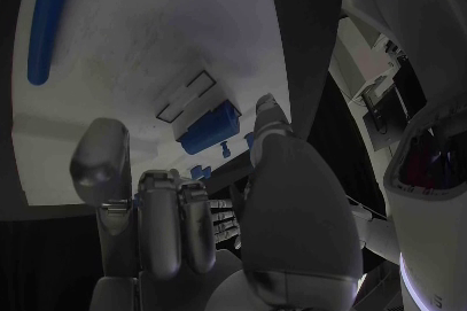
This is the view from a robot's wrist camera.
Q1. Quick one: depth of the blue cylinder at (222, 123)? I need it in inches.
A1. Approx. 5.4 in.

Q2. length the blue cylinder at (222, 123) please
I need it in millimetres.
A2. Approx. 59 mm.

